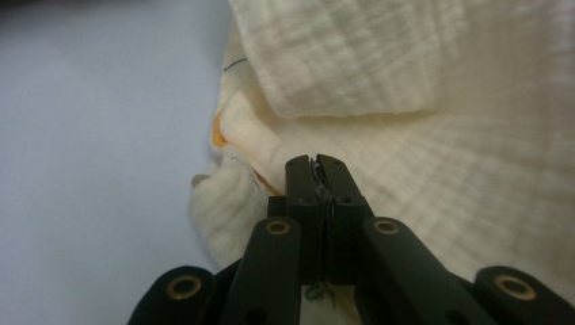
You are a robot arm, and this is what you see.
Pick the nearer of the spot at (27,182) and the spot at (309,263). -> spot at (309,263)
More than 20 cm between the camera and the spot at (349,210)? Write 1 for yes and 0 for no. -> 0
Please compare the spot at (351,266) and the spot at (19,289) and say which is nearer to the camera. -> spot at (351,266)
